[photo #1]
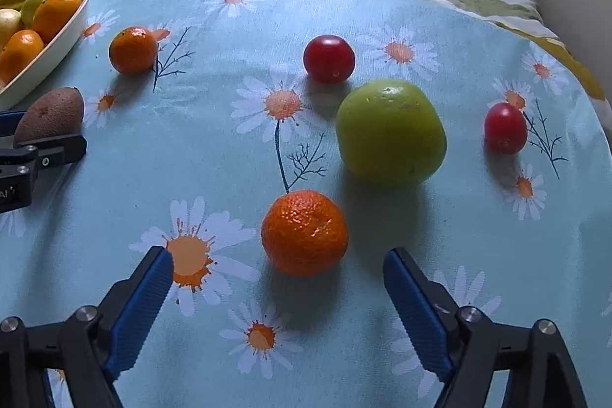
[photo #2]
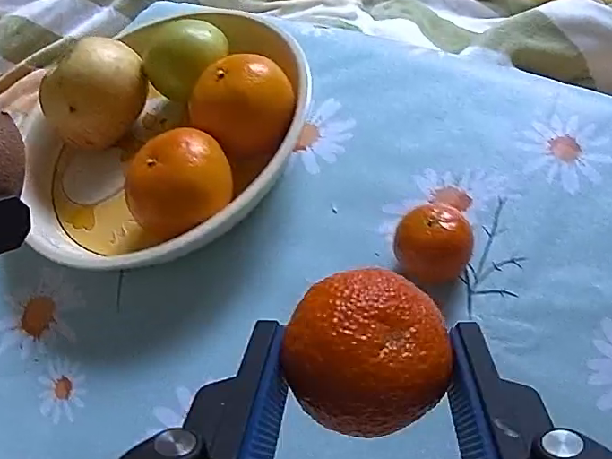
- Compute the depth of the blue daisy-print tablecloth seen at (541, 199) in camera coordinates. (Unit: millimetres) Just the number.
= 279
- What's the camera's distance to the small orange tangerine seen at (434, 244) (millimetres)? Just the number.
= 241
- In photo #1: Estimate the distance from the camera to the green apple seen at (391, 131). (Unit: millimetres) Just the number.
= 113
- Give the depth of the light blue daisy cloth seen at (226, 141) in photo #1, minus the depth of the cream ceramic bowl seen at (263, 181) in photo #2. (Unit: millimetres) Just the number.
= -95
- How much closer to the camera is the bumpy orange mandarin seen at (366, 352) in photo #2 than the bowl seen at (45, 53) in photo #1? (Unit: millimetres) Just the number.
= 79
